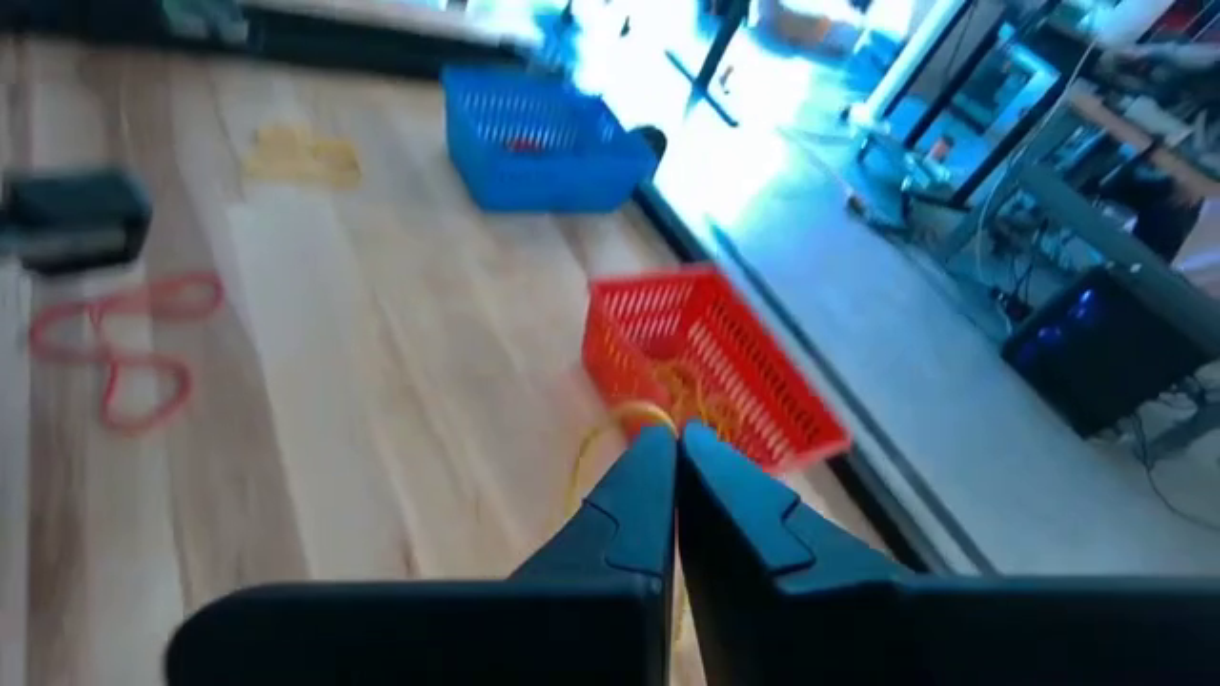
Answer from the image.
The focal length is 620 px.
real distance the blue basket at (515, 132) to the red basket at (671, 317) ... 23.2 centimetres
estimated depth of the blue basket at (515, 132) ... 54.0 centimetres
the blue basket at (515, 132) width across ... 16.0 centimetres
